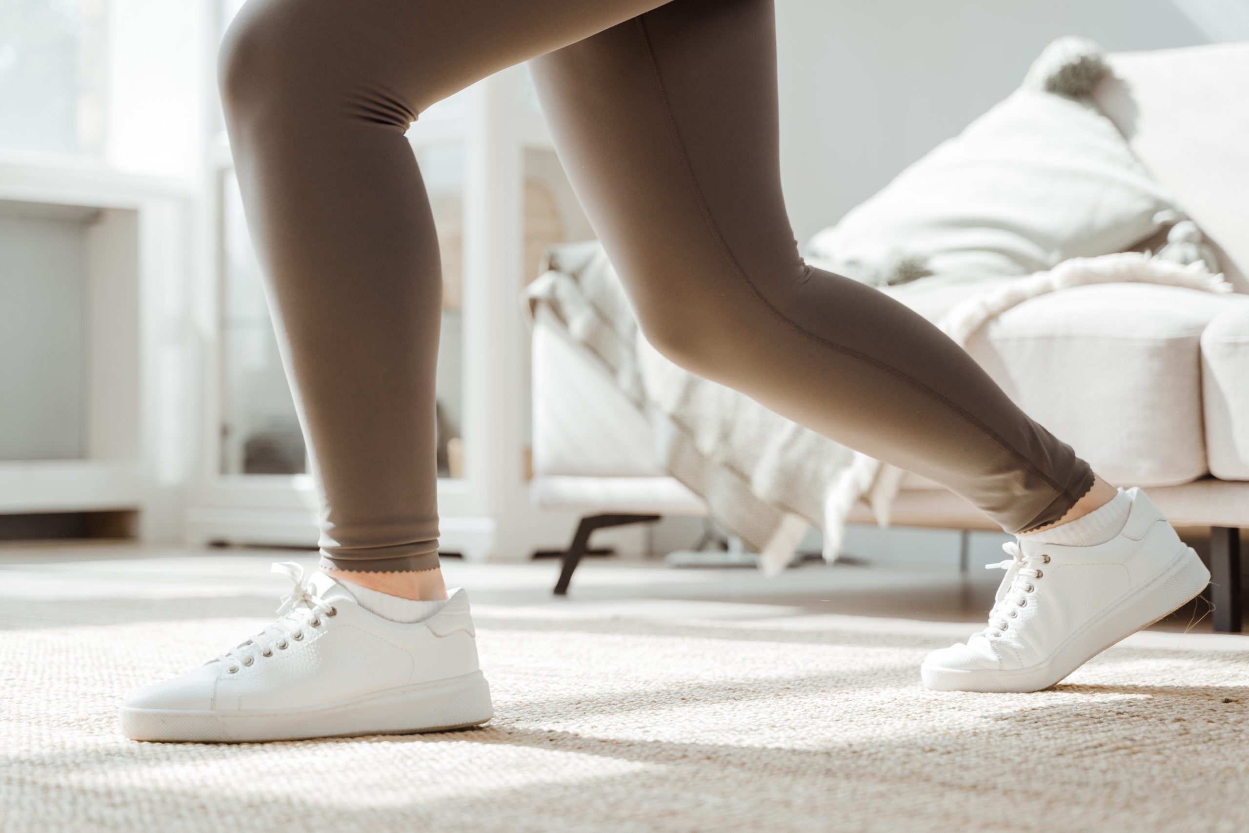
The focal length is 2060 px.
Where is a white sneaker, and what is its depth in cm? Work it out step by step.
Position in the image: (324, 677)
Edge pixels: (121, 707), (476, 655)
Size in pixels = sqrt((476 - 121)^2 + (707 - 655)^2) = 359 px
Actual size: about 27.0 cm
Distance = focal length * actual size / size in pixels = 2060 * 27.0 / 359 = 154.9 cm
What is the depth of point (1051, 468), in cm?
172.4
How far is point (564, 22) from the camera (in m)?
1.478
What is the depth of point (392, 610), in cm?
156.3
